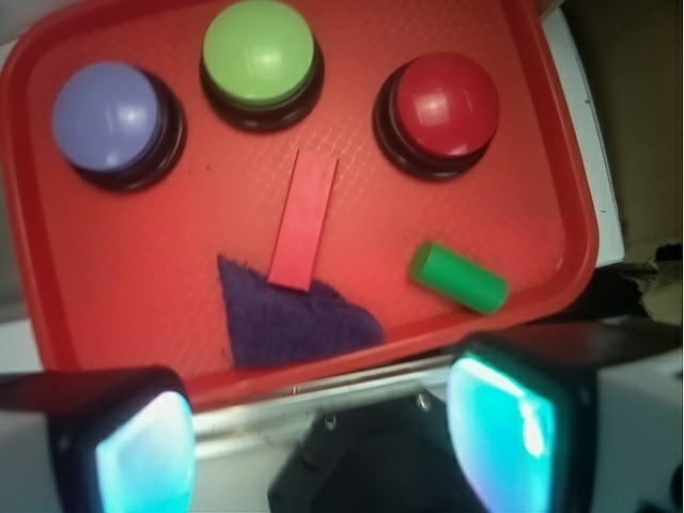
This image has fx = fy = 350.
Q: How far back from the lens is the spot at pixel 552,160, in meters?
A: About 0.267 meters.
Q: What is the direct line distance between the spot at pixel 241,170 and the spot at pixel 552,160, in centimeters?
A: About 23.9 centimeters.
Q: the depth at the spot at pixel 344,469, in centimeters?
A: About 21.5 centimeters.
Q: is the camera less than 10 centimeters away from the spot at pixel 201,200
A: No.
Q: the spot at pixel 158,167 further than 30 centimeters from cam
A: No.
